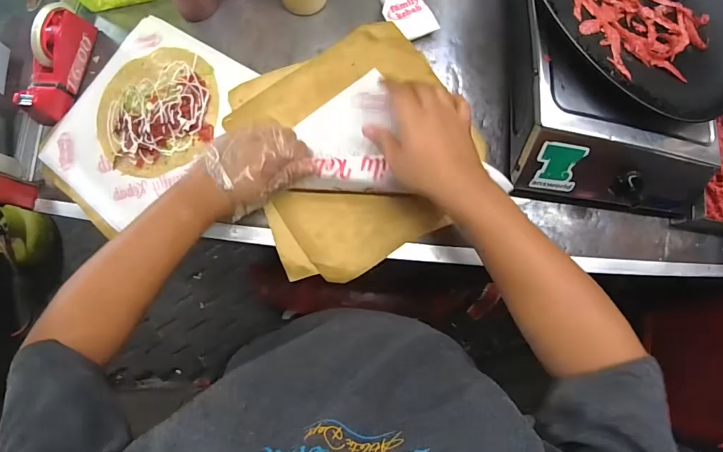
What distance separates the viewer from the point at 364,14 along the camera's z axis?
51.8 centimetres

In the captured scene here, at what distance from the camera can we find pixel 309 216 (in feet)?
1.60

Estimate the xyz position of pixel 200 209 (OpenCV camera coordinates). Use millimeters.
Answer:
(-159, -16, 409)

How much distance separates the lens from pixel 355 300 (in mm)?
935

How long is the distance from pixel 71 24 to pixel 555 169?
0.65m

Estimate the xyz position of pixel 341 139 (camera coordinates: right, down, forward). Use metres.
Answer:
(-0.024, -0.101, 0.499)

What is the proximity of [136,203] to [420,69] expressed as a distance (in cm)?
38.8

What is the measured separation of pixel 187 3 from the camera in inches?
18.38

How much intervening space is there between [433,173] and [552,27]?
214mm

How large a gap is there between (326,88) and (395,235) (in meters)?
0.20

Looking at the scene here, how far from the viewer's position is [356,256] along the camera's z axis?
0.49 m

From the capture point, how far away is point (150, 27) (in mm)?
498

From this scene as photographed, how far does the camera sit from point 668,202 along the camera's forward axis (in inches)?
17.78

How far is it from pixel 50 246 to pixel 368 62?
1593mm

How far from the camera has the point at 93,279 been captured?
0.34 meters

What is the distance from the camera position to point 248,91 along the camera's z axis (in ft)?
1.60

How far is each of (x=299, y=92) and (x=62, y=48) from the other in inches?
13.34

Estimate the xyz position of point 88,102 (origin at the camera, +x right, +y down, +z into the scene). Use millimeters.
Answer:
(-371, -165, 486)
